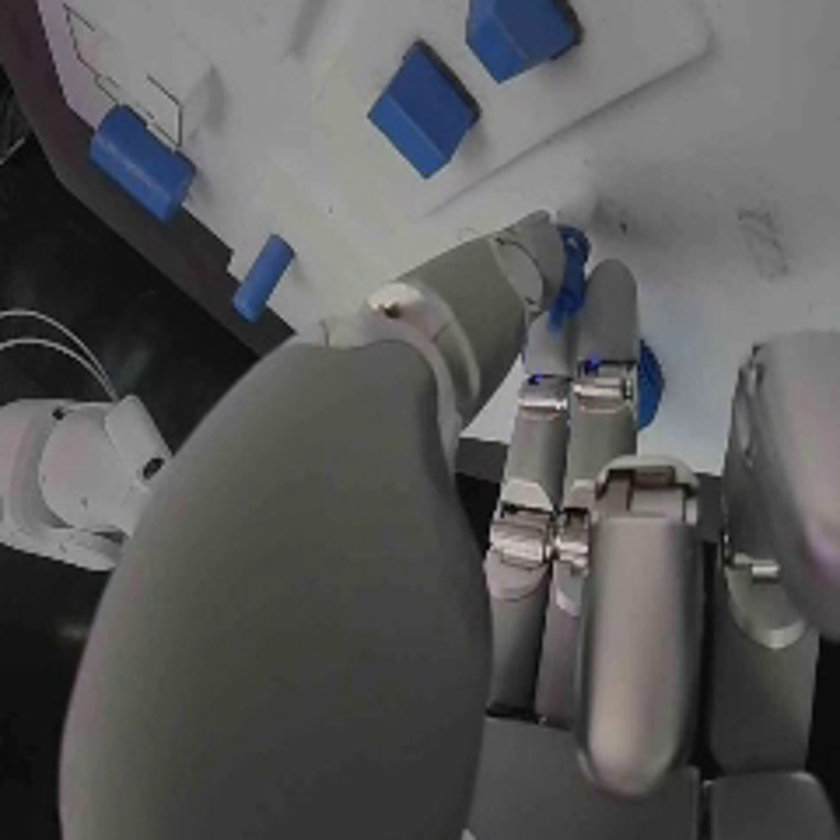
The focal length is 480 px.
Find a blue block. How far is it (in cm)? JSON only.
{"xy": [421, 113], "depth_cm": 10.2}
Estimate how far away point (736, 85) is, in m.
0.076
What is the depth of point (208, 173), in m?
0.245
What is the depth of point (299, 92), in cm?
15.1
